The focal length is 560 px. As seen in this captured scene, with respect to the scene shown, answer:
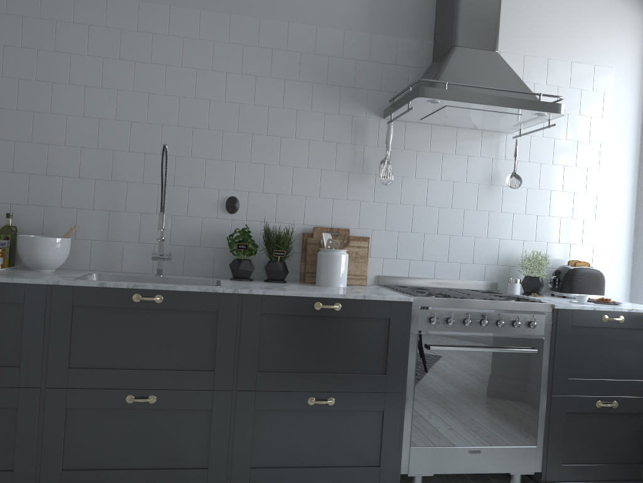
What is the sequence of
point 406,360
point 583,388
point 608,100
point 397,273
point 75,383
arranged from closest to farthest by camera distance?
point 75,383
point 406,360
point 583,388
point 397,273
point 608,100

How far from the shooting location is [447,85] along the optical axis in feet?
9.62

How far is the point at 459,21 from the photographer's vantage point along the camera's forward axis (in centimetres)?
310

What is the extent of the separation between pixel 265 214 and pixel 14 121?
1.43 metres

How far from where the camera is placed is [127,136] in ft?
10.1

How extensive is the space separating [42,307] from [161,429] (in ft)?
2.50

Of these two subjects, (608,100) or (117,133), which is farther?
(608,100)

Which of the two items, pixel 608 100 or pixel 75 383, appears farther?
pixel 608 100

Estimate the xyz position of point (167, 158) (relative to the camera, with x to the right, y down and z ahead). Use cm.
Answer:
(-82, -44, 297)

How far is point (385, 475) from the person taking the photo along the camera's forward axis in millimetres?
2750

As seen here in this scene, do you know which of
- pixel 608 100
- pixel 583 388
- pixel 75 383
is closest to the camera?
pixel 75 383

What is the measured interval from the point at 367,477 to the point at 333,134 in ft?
6.17

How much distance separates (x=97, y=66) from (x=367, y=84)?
5.02 feet

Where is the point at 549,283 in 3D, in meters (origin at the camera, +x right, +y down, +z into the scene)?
(1.47, 0.27, 3.58)

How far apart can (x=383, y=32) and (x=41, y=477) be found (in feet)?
9.64

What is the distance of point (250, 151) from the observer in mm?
3210

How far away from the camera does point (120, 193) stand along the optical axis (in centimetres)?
308

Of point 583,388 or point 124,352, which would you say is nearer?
point 124,352

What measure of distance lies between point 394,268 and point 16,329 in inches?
79.8

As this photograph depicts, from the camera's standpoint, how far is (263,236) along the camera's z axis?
3088mm

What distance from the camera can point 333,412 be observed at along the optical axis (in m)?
2.70

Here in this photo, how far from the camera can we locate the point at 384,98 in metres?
3.35

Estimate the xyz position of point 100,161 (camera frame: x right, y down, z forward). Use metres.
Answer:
(-1.21, -0.44, 3.06)
